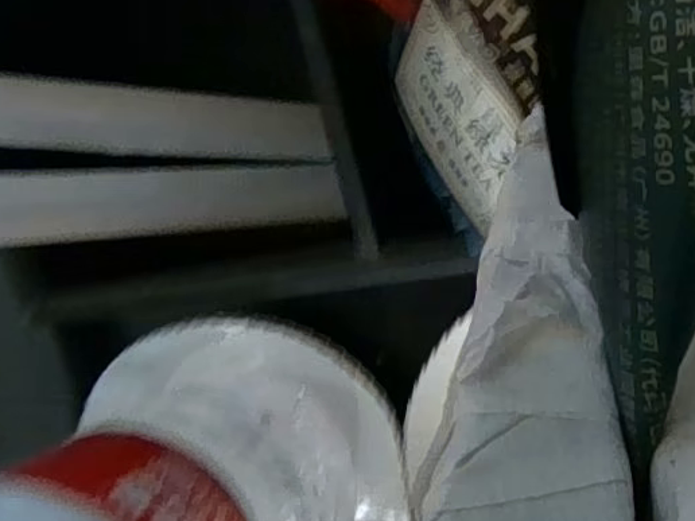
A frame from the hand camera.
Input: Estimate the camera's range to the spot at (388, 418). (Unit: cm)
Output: 23.9 cm
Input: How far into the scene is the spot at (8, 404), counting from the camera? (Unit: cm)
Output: 27.4 cm
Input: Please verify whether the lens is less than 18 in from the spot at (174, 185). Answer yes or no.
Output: Yes
